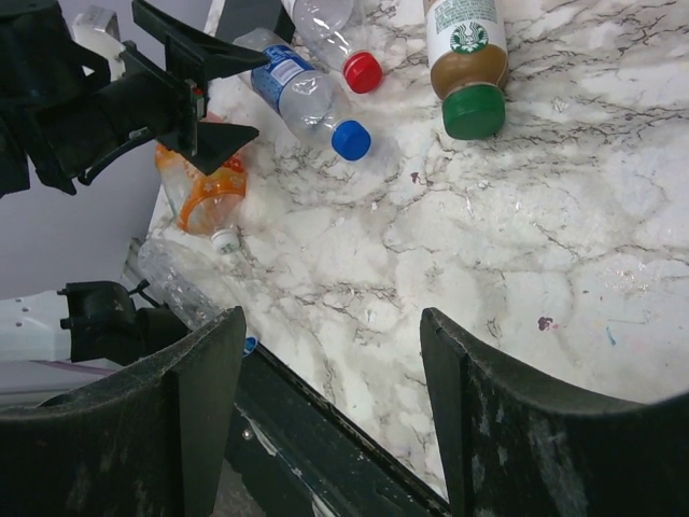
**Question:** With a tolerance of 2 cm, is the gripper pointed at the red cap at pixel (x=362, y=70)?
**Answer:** no

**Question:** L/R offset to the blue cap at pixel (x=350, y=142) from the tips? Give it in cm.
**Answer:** right: 0.9 cm

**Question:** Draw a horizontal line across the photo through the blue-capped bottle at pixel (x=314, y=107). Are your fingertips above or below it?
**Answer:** below

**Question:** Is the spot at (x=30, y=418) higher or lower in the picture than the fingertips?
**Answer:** lower

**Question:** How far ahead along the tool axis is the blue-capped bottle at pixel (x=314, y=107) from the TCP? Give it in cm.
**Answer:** around 26.5 cm

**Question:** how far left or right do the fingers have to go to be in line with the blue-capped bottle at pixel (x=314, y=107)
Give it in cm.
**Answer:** left: 2.2 cm

